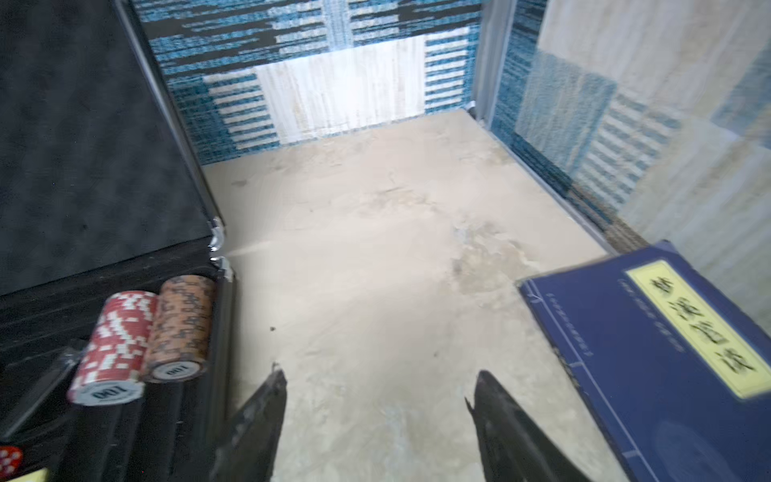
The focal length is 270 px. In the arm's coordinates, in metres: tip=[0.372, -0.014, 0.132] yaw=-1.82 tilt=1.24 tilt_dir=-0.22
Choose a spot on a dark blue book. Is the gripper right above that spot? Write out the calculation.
Dark blue book: pixel (668, 367)
Spot straight below the gripper: (402, 456)
Offset right in the picture ≈ 0.193 m
Offset up in the picture ≈ 0.045 m
Picture right, in the arm's axes = (cos(yaw), sin(yaw)) = (cos(-1.82), sin(-1.82)) = (-0.247, -0.969)
Picture up, in the arm's axes = (-sin(yaw), cos(yaw)) = (0.969, -0.247)
Move = offset right × picture right + offset up × picture up = 0.193 × (-0.247, -0.969) + 0.045 × (0.969, -0.247) = (-0.004, -0.198) m
Target = tip + move = (0.372, -0.014) + (-0.004, -0.198) = (0.368, -0.212) m
Length of the move = √((-0.004)² + (-0.198)²) = 0.198 m
Lined up (within 0.02 m)? 0.198 ≥ 0.02, so no
